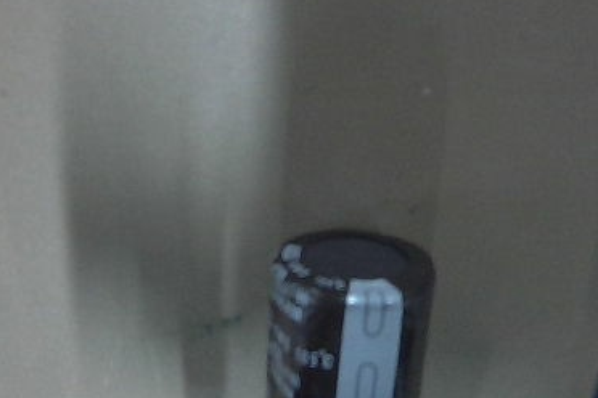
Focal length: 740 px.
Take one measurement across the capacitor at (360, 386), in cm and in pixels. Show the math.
Real size ~ 2.8 cm
Endpoints: (268, 381), (419, 390)
Size in pixels = sqrt((419 - 268)**2 + (390 - 381)**2) = 151 px
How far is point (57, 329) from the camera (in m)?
0.163
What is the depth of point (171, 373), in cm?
16.4
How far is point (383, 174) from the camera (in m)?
0.147
